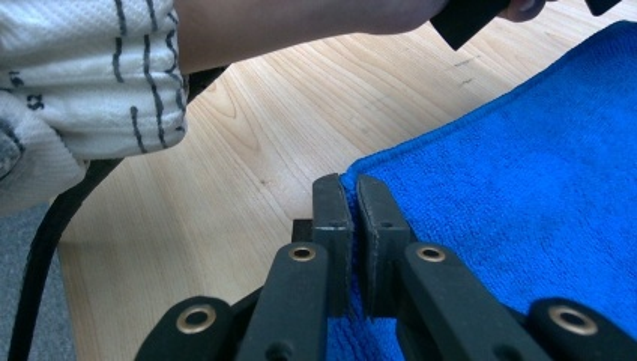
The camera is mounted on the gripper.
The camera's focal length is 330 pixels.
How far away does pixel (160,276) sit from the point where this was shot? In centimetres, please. Somewhere near 17.1 centimetres.
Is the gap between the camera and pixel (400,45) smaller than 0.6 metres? Yes
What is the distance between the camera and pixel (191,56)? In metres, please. The camera is 0.120 metres from pixel (191,56).
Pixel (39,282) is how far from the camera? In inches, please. Approximately 7.1 inches.
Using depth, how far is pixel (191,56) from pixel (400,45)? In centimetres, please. Roughly 22.8 centimetres in a straight line.
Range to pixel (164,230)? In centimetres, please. It's roughly 18.8 centimetres from the lens.
